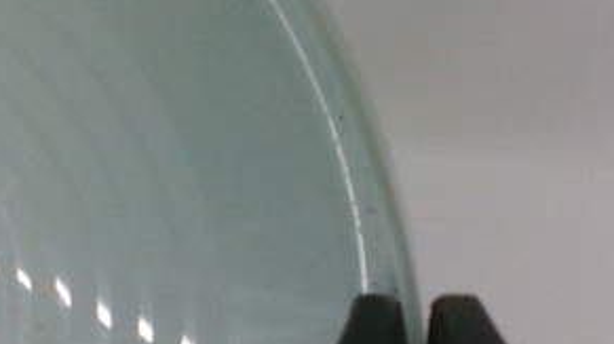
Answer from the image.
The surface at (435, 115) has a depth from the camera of 25.2 centimetres.
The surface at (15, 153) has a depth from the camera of 13.8 centimetres.
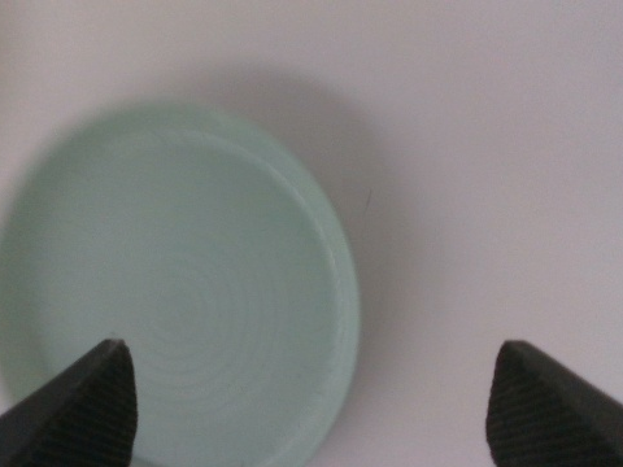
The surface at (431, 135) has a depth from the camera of 25.7 centimetres.
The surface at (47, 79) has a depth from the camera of 28.9 centimetres.
